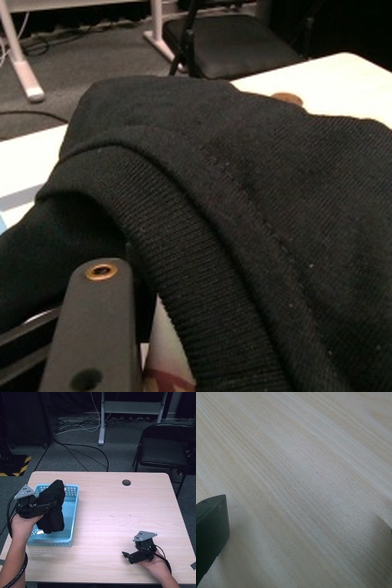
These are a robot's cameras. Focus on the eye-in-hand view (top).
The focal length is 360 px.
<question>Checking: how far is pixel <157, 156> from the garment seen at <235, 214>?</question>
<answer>2.1 centimetres</answer>
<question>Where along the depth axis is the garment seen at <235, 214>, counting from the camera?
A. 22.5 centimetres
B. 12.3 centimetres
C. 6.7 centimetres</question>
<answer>C.</answer>
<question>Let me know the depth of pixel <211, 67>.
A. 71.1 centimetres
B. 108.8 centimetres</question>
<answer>B.</answer>
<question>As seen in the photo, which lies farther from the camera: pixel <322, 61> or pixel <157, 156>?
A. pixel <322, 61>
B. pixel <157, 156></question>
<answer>A.</answer>
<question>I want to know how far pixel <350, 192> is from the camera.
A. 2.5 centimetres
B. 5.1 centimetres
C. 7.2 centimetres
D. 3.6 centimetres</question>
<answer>C.</answer>
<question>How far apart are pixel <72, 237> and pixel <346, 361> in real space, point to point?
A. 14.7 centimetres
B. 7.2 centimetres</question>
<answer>B.</answer>
